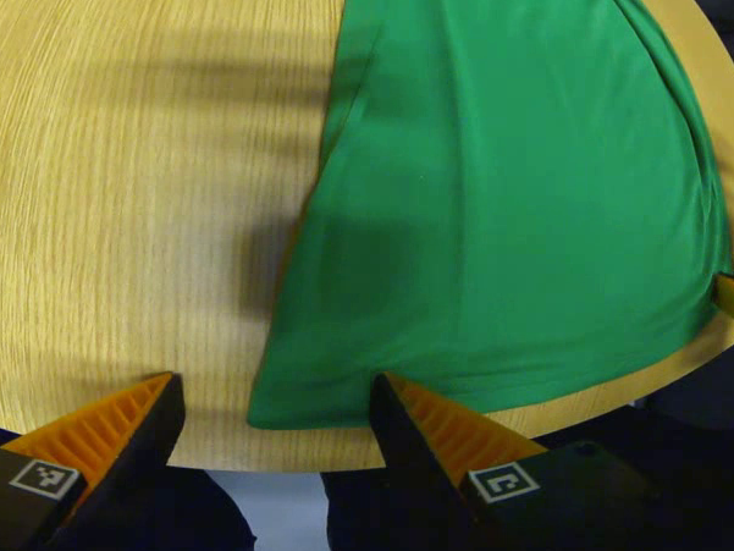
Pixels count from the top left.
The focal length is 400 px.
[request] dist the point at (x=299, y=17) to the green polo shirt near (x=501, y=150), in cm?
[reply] 10.5 centimeters
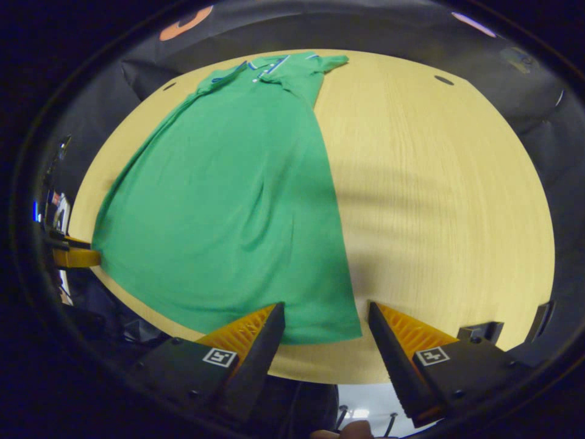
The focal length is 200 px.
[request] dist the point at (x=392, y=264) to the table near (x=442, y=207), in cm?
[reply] 8.0 centimeters
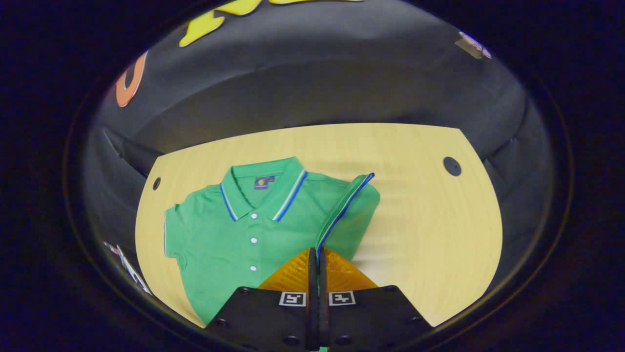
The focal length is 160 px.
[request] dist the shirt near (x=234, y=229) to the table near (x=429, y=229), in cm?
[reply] 32.3 centimeters
